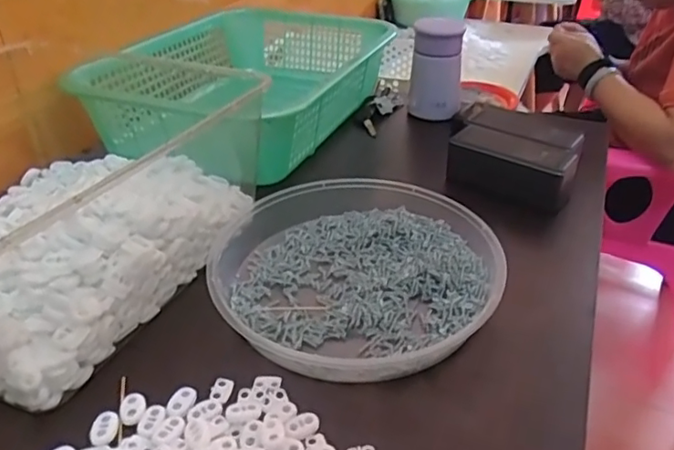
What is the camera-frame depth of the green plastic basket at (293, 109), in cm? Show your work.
Opposite edges: (61, 77), (360, 105)
True size across the line of sight ≈ 38.7 cm
Size in pixels = √((360 − 61)² + (105 − 77)²) = 300 px
Focal length ≈ 570 px
Depth = focal length × true size ÷ size in pixels = 570 × 38.7 ÷ 300 = 73.5 cm
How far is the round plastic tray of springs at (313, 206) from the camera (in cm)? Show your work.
Opposite edges: (205, 279), (507, 279)
True size across the line of sight ≈ 25.1 cm
Size in pixels = 507 − 205 = 302 px
Depth = focal length × true size ÷ size in pixels = 570 × 25.1 ÷ 302 = 47.4 cm
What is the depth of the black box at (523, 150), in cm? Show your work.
Opposite edges: (450, 137), (575, 174)
True size across the line of sight ≈ 14.6 cm
Size in pixels = √((575 − 450)² + (174 − 137)²) = 130 px
Depth = focal length × true size ÷ size in pixels = 570 × 14.6 ÷ 130 = 64.0 cm
